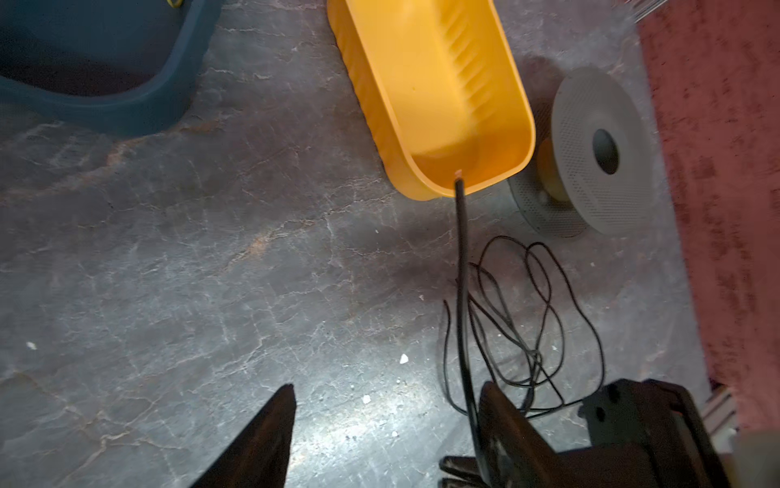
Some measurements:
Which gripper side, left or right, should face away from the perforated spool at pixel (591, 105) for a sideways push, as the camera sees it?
left
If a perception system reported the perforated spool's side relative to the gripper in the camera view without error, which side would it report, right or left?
right
